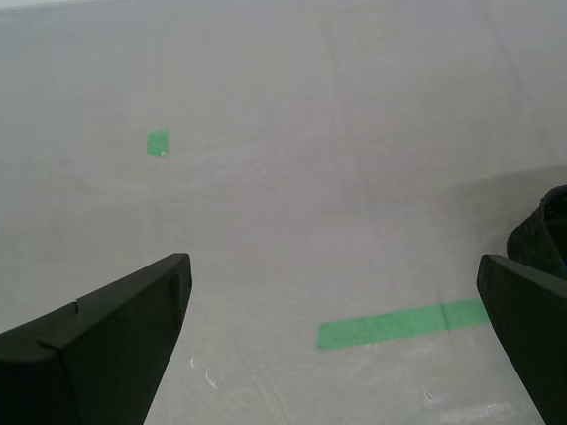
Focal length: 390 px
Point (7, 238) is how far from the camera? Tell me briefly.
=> Around 12.8 inches.
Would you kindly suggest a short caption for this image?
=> Gripper above a marked pale surface
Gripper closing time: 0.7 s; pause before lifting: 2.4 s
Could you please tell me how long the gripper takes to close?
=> The gripper takes 0.7 s to close.
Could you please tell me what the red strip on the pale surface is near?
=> The strip is actually green, and it lies near the dark gripper finger on the right.
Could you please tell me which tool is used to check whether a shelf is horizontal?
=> A spirit level
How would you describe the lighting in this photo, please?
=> Dim and fairly even
